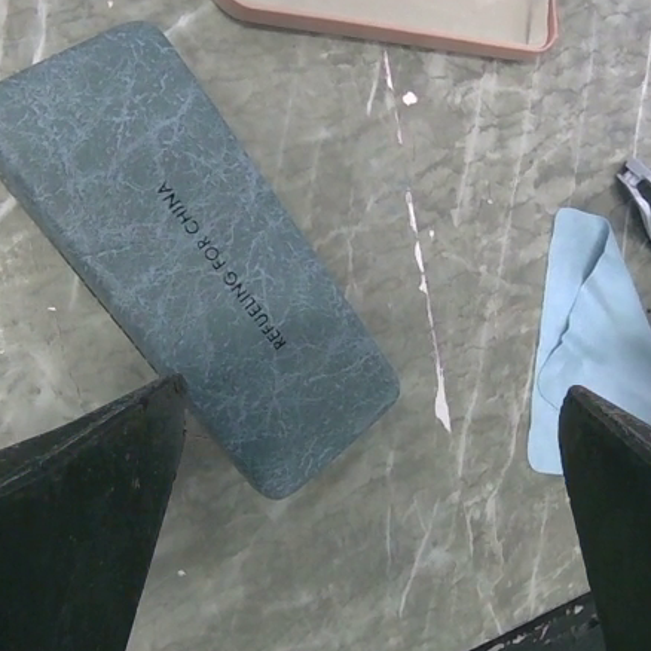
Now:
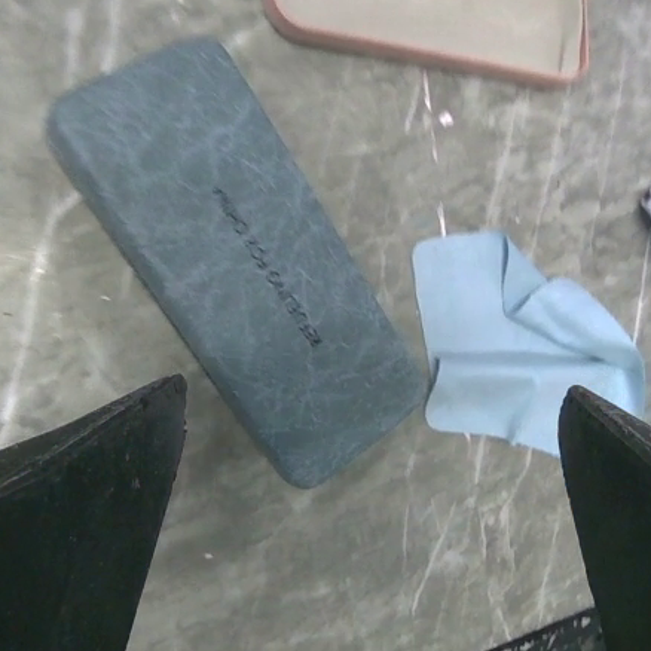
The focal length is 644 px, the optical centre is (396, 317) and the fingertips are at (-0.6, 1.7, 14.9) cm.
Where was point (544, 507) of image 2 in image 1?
[530, 496]
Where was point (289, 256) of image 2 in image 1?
[246, 255]
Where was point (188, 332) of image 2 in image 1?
[140, 342]
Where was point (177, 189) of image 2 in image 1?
[119, 189]
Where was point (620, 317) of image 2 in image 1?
[600, 296]
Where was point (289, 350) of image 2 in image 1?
[251, 354]
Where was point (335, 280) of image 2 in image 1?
[297, 277]
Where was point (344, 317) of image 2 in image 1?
[308, 316]
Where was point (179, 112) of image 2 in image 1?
[116, 105]
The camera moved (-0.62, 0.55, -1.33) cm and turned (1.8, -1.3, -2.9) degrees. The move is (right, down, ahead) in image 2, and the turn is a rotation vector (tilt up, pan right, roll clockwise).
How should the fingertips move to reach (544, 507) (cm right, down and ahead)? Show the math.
Same point in image 1: (530, 496)
Lens distortion: small
Without the rotation = (530, 496) rotated by (-1.8, 1.3, 2.9) degrees = (537, 526)
Shift in y = 526 - 507 = 19 px
Pixels from centre = 526 - 317 = 209 px
Depth = (focal length * move down - pixels from centre * move ahead) / shift = (644 * 0.55 - 209 * (-1.33)) / 19 = (354.2 - (-277.97)) / 19 = 632.17 / 19 = 33.3 cm
Right of the camera = (x - centre x) * depth / focal length = (544 - 396) * 33.3 / 644 = 7.7 cm
Down from the camera = (y - centre y) * depth / focal length = (507 - 317) * 33.3 / 644 = 9.8 cm
From the fingertips = (right, down, depth) - fingertips = (7.7, 9.8, 33.3) - (-0.6, 1.7, 14.9) = (8.3, 8.1, 18.4) cm
Between the fingers? no
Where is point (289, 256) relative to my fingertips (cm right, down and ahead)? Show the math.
Same point in image 1: (246, 255)
Lens distortion: small
Without the rotation = (246, 255) rotated by (-1.8, 1.3, 2.9) degrees = (264, 269)
Shift in x = 264 - 289 = -25 px
Pixels from centre = 264 - 396 = -132 px
Depth = (focal length * move right - pixels from centre * move ahead) / shift = (644 * (-0.62) - (-132) * (-1.33)) / (-25) = (-399.28 - 175.56) / (-25) = -574.84 / (-25) = 23.0 cm
Right of the camera = (x - centre x) * depth / focal length = (289 - 396) * 23.0 / 644 = -3.8 cm
Down from the camera = (y - centre y) * depth / focal length = (256 - 317) * 23.0 / 644 = -2.2 cm
From the fingertips = (right, down, depth) - fingertips = (-3.8, -2.2, 23.0) - (-0.6, 1.7, 14.9) = (-3.2, -3.9, 8.1) cm
Between the fingers? no
